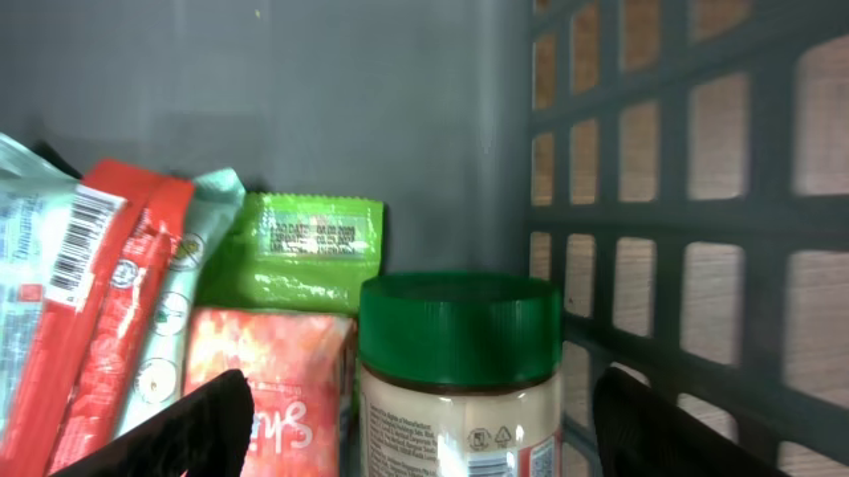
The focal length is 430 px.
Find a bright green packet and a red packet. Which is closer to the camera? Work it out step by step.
Bright green packet: at (293, 263), depth ≈ 15.7 cm
Red packet: at (110, 362), depth ≈ 12.5 cm
Comparison: 12.5 < 15.7
Closer to the camera: red packet
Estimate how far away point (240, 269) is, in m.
0.154
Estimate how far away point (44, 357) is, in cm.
12.1
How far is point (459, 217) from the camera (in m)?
0.173
